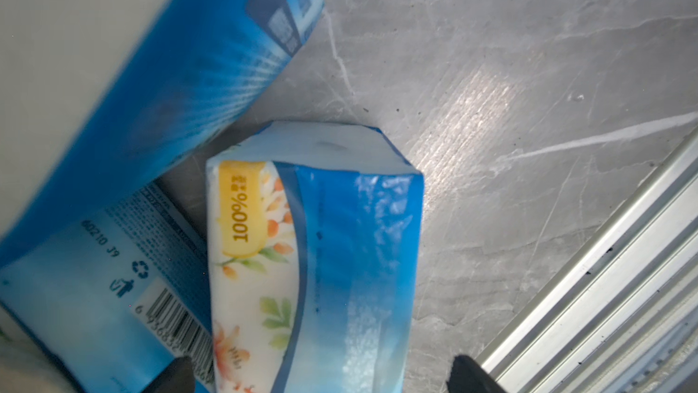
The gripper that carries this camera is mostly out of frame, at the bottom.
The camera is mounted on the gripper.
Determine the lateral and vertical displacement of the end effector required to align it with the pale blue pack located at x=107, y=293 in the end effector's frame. 7.4 centimeters left, then 1.2 centimeters up
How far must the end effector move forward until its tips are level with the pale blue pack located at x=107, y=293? 1.9 centimeters
